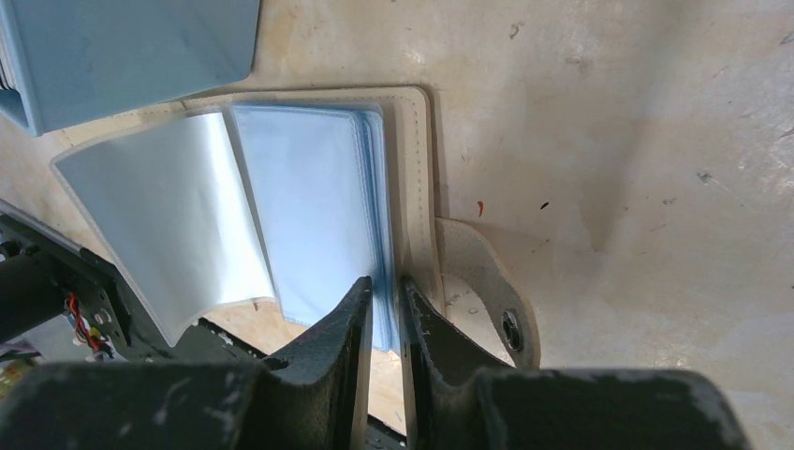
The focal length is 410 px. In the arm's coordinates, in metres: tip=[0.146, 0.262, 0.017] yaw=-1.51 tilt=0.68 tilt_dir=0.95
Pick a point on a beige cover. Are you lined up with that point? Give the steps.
Beige cover: pixel (417, 169)
Where the gripper would land if lowered straight down: (396, 274)
Offset right in the picture ≈ 0.012 m
Offset up in the picture ≈ 0.045 m
Picture right, in the arm's axes = (cos(yaw), sin(yaw)) = (cos(-1.51), sin(-1.51)) = (0.061, -0.998)
Picture up, in the arm's axes = (-sin(yaw), cos(yaw)) = (0.998, 0.061)
Move = offset right × picture right + offset up × picture up = 0.012 × (0.061, -0.998) + 0.045 × (0.998, 0.061) = (0.046, -0.009) m
Goal = tip + move = (0.146, 0.262) + (0.046, -0.009) = (0.192, 0.253) m
Distance to move = √(0.046² + (-0.009)²) = 0.047 m
Lined up (within 0.02 m)? 0.047 ≥ 0.02, so no
